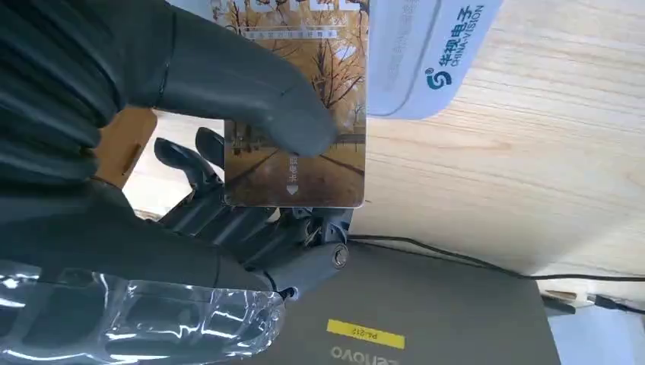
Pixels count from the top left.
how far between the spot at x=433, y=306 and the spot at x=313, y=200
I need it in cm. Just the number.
29.5

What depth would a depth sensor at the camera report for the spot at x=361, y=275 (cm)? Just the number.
38.3

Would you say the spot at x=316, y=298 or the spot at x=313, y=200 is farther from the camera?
spot at x=316, y=298

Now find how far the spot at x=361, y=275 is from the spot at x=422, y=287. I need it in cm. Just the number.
7.1

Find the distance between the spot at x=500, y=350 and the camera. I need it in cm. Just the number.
32.3

